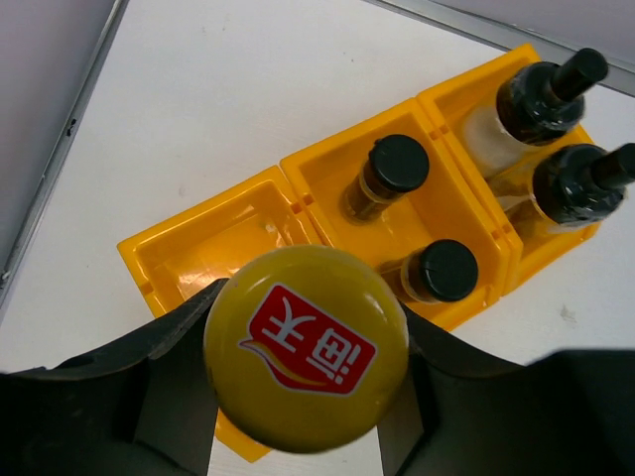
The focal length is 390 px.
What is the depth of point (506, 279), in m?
0.31
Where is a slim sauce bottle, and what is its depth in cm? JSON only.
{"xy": [537, 106], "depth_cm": 27.1}
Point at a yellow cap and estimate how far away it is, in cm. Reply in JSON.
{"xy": [308, 332], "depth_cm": 8.5}
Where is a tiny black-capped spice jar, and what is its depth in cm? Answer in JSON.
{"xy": [395, 169], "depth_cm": 25.5}
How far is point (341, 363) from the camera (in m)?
0.08
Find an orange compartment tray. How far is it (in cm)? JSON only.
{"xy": [444, 208], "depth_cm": 32.1}
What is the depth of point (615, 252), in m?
0.39
